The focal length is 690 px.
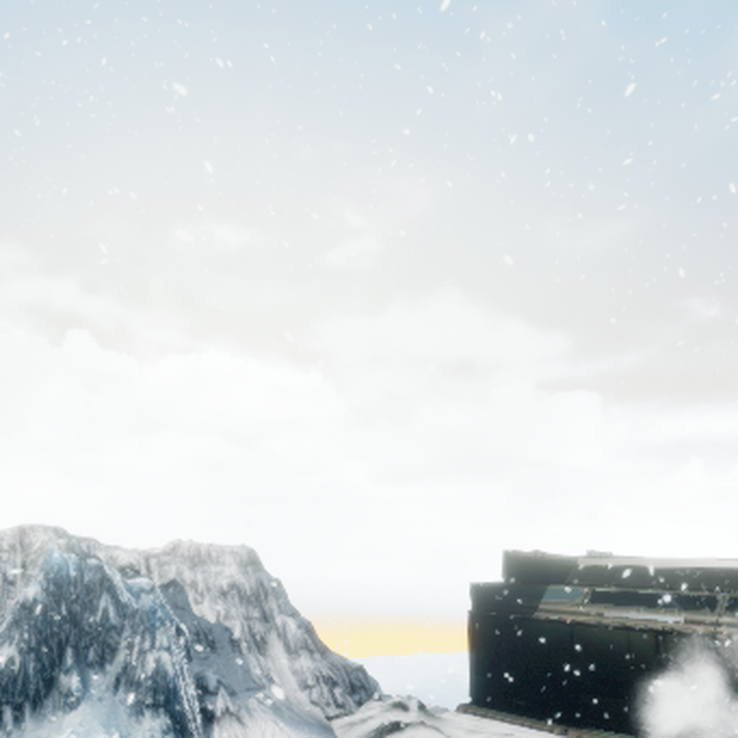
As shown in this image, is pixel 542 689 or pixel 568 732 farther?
pixel 542 689

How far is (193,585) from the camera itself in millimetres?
22684

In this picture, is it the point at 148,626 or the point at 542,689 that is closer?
the point at 148,626

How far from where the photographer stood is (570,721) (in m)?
20.5

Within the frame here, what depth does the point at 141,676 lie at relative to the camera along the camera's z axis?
17121mm

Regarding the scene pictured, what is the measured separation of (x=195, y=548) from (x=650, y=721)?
14.2 meters

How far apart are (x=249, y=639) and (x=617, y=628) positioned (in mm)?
10496

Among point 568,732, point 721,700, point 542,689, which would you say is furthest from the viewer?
point 542,689

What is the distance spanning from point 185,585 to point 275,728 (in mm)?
6346

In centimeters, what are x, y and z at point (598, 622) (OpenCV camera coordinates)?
(606, 716, 2069)

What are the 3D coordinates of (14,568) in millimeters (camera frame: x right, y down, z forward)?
(-11619, 6636, 20864)

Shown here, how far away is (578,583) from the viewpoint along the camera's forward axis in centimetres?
2344

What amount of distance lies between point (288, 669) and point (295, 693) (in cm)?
84

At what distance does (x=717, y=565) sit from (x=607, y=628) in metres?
3.99

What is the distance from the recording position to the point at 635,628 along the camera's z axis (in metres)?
19.9

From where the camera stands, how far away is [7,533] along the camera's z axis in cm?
2202

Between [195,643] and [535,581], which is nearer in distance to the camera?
[195,643]

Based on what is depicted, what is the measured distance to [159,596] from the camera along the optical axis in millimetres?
20932

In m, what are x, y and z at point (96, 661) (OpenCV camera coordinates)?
(-7.27, 7.82, 17.28)

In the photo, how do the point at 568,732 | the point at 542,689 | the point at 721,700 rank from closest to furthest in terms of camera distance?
1. the point at 721,700
2. the point at 568,732
3. the point at 542,689

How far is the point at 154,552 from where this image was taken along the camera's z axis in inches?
934

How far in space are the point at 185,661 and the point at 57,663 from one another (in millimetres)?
3464

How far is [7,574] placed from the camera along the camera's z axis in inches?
805
